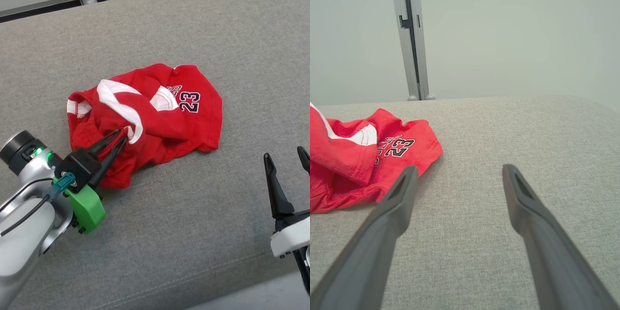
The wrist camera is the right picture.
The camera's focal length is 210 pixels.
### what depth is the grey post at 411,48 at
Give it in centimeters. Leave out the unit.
72.9

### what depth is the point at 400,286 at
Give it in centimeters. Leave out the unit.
16.3

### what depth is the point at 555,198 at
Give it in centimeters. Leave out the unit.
23.4

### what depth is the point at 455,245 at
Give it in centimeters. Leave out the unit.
18.9

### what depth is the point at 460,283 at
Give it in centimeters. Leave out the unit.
16.7

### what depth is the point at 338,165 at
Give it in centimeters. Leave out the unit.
19.7

